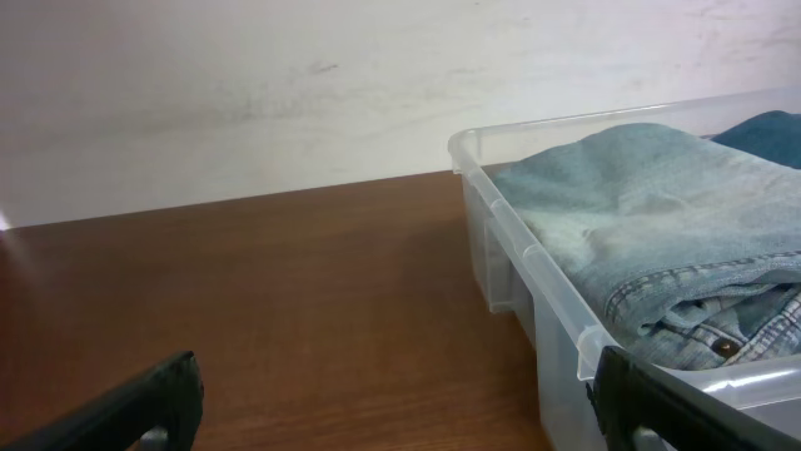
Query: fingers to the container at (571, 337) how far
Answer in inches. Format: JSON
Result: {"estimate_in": 3.2}
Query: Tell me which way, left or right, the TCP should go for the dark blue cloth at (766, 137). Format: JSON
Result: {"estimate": "right"}
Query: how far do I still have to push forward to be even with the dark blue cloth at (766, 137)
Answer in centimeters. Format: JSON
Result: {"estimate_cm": 27.0}
